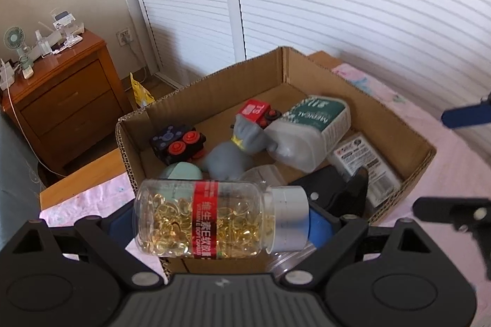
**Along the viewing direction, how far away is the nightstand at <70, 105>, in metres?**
The depth is 0.887m.

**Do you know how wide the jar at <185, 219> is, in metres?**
roughly 0.038m

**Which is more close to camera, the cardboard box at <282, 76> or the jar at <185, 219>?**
Closer: the jar

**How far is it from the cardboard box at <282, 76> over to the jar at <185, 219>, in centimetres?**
30.9cm or so.

